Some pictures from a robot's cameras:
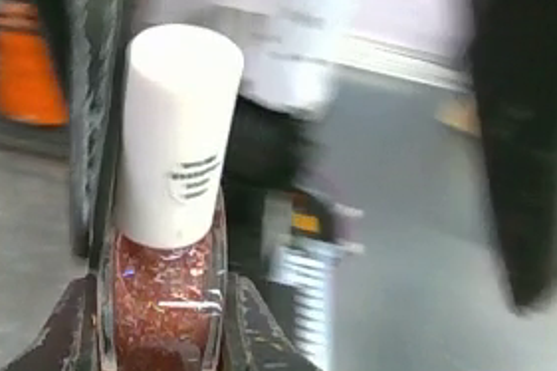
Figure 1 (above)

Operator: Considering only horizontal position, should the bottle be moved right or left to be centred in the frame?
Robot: Right.
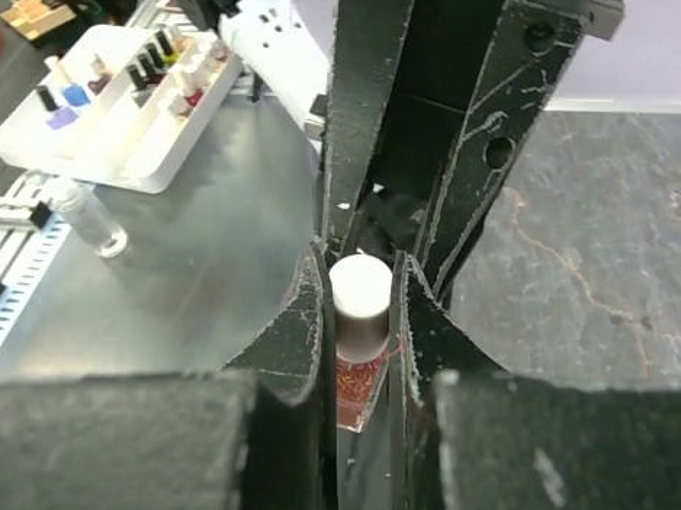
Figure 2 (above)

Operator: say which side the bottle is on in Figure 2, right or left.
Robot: Left.
